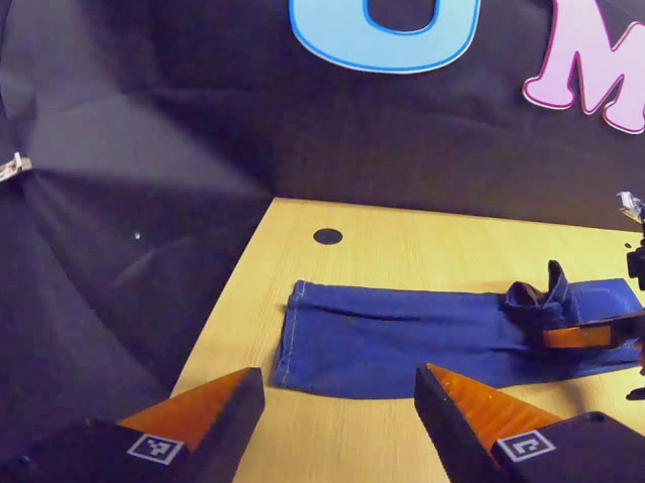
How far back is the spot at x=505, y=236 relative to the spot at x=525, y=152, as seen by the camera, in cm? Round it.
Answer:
12 cm
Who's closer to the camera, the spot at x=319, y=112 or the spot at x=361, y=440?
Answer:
the spot at x=361, y=440
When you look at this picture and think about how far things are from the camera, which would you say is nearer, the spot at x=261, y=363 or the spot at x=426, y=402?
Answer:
the spot at x=426, y=402
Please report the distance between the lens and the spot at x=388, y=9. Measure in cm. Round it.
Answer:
33 cm
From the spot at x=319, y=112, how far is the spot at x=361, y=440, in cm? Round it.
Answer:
53 cm
